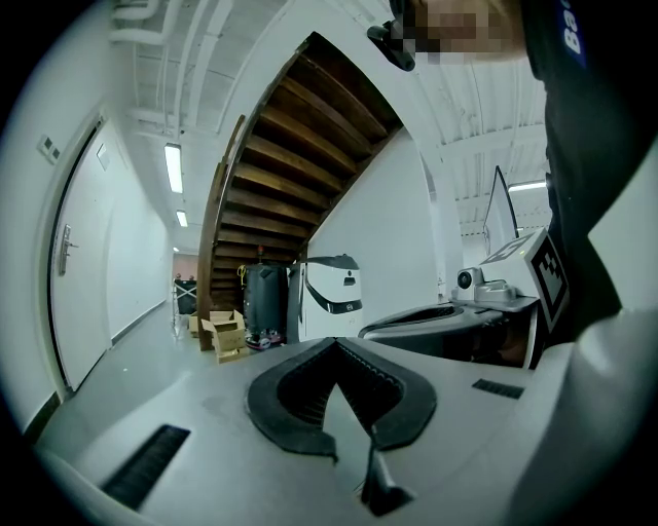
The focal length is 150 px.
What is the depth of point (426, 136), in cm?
122.1
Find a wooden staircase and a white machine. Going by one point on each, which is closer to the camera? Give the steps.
Wooden staircase: pixel (323, 121), depth ≈ 108.9 cm
White machine: pixel (325, 305), depth ≈ 124.1 cm
Comparison: 108.9 < 124.1
Closer: wooden staircase
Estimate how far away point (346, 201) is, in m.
1.84
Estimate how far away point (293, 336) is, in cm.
139.0
